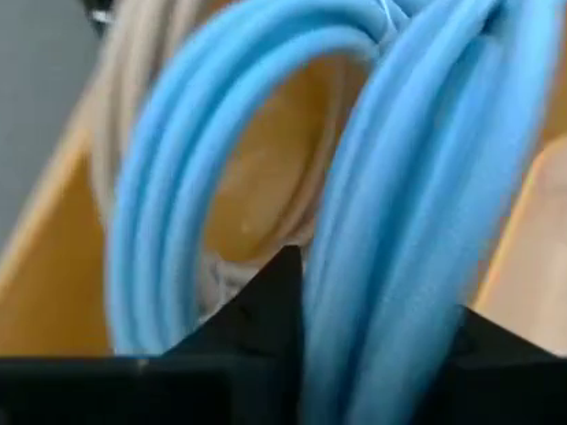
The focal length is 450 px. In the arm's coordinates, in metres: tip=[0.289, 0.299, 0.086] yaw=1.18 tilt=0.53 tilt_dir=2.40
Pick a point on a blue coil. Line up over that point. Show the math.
Blue coil: at (384, 276)
Going straight down, the gripper lands at: (325, 259)
Offset right in the image ≈ -0.003 m
Offset up in the image ≈ -0.001 m
Image right, in the arm's axes = (cos(yaw), sin(yaw)) = (cos(1.18), sin(1.18)) = (0.381, 0.925)
Image up, in the arm's axes = (-sin(yaw), cos(yaw)) = (-0.925, 0.381)
Move = offset right · image right + offset up · image up = -0.003 · (0.381, 0.925) + (-0.001) · (-0.925, 0.381) = (0.000, -0.003) m
Target = tip + move = (0.289, 0.299) + (0.000, -0.003) = (0.289, 0.296) m
Length of the move = √(0.000² + (-0.003)²) = 0.003 m
Already lined up (within 0.02 m)? 0.003 < 0.02, so yes
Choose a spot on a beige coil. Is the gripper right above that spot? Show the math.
Beige coil: at (151, 56)
Going straight down, the gripper lands at: (325, 259)
Offset right in the image ≈ -0.043 m
Offset up in the image ≈ 0.046 m
Image right, in the arm's axes = (cos(yaw), sin(yaw)) = (cos(1.18), sin(1.18)) = (0.381, 0.925)
Image up, in the arm's axes = (-sin(yaw), cos(yaw)) = (-0.925, 0.381)
Move = offset right · image right + offset up · image up = -0.043 · (0.381, 0.925) + 0.046 · (-0.925, 0.381) = (-0.059, -0.022) m
Target = tip + move = (0.289, 0.299) + (-0.059, -0.022) = (0.230, 0.277) m
Length of the move = √((-0.059)² + (-0.022)²) = 0.063 m
Lined up (within 0.02 m)? 0.063 ≥ 0.02, so no
